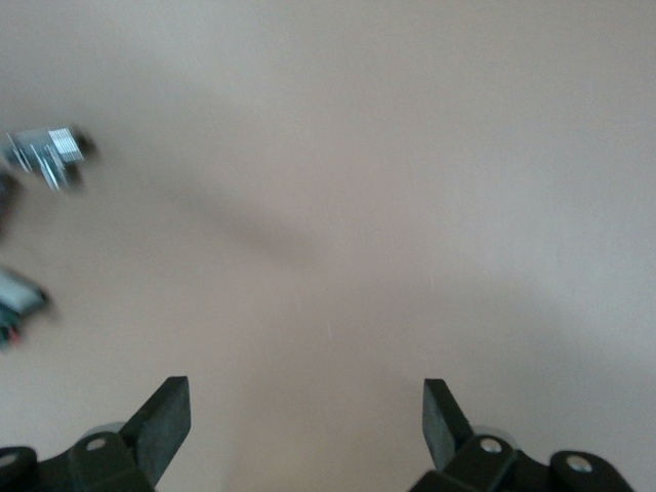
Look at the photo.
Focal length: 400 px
Question: Which lies at the greater depth: the spot at pixel (x=535, y=467) or the spot at pixel (x=263, y=469)?
A: the spot at pixel (x=535, y=467)
B: the spot at pixel (x=263, y=469)
Answer: B: the spot at pixel (x=263, y=469)

Question: Calculate the distance from the spot at pixel (x=316, y=220) to the spot at pixel (x=442, y=108).
A: 10.7 inches
B: 47.3 inches
C: 5.1 inches
D: 22.5 inches
Answer: C: 5.1 inches

Question: In this picture, how far from the camera is the spot at pixel (x=442, y=265)?
A: 12.8 inches
B: 6.9 inches
Answer: A: 12.8 inches

Question: Tell me the distance from the viewpoint to the spot at pixel (x=442, y=108).
A: 24.9 inches
B: 5.6 inches
C: 11.8 inches
Answer: C: 11.8 inches

Question: Say the depth of the spot at pixel (x=244, y=411).
A: 3.9 inches
B: 14.2 inches
C: 7.5 inches
D: 2.1 inches
Answer: B: 14.2 inches

